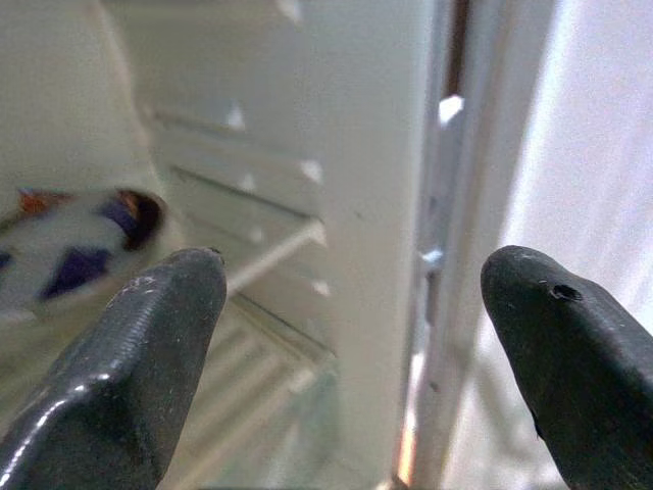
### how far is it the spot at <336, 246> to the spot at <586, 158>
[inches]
Roughly 8.3 inches in a straight line.

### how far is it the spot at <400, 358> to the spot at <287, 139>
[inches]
Roughly 9.1 inches in a straight line.

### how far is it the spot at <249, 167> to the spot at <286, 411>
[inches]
Roughly 9.7 inches in a straight line.

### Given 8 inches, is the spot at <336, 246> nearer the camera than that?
no

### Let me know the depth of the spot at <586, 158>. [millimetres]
About 201 millimetres from the camera.

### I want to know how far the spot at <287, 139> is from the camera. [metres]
About 0.334 metres.

